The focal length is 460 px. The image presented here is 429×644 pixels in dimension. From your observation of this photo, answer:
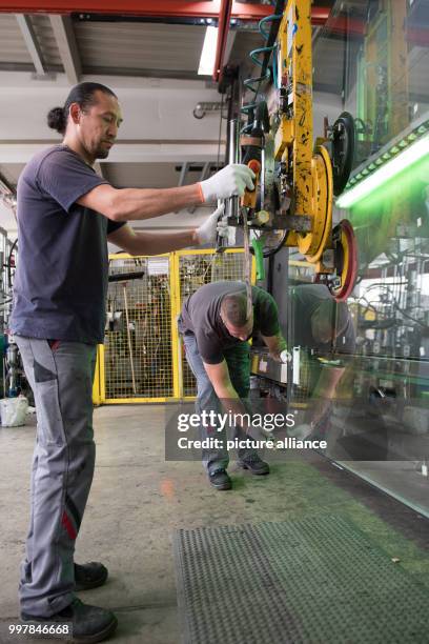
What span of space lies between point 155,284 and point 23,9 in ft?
10.6

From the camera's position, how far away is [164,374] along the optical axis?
6.02 m

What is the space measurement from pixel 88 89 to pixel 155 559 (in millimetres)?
1802

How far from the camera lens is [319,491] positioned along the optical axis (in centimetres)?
263

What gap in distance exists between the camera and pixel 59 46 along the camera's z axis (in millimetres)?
4582

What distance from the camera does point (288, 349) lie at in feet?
11.2

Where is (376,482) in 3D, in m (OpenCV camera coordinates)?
(0.88, 0.87, 2.52)

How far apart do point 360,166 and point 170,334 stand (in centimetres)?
379

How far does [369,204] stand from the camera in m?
2.64

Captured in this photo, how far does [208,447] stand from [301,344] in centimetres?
102

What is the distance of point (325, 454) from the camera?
10.5ft

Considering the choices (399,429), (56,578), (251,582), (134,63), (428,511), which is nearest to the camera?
(56,578)

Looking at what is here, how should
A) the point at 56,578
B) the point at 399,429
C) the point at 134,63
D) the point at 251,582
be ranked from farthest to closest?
1. the point at 134,63
2. the point at 399,429
3. the point at 251,582
4. the point at 56,578

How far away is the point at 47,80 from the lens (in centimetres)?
529

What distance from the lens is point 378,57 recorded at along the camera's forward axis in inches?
102

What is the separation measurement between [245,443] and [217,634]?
170 cm

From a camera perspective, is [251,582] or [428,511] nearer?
[251,582]

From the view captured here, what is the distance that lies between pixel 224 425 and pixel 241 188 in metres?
1.77

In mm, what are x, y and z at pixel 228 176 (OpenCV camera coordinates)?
(48, -489, 1560)

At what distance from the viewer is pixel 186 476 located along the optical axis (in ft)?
9.68

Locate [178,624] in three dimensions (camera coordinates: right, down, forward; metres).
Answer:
(-0.11, 0.96, 1.47)

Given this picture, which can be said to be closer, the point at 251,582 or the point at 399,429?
the point at 251,582

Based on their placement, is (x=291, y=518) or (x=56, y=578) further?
(x=291, y=518)
